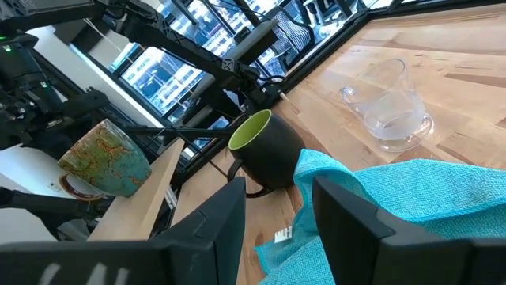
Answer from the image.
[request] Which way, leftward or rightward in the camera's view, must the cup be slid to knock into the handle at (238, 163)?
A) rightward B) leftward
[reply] A)
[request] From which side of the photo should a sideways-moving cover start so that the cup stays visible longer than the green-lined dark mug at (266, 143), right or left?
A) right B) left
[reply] A)
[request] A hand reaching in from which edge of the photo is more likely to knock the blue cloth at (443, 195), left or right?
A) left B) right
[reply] B)
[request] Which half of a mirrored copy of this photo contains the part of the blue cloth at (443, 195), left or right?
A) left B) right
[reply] A)
